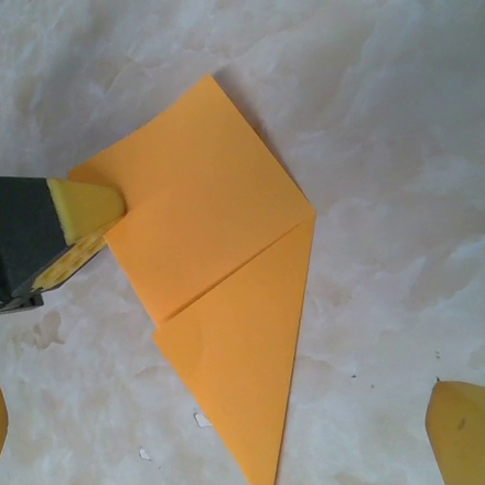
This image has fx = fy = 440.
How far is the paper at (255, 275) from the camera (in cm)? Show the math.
Physical size ≈ 9.0 cm
Edge pixels: (155, 342), (311, 238)
Apparent size = √((311 − 155)² + (342 − 238)²) = 187 px
Depth = focal length × physical size / apparent size = 440 × 9.0 / 187 = 21.2 cm
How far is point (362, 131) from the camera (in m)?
0.19
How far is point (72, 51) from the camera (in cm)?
35.1
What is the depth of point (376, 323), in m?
0.18
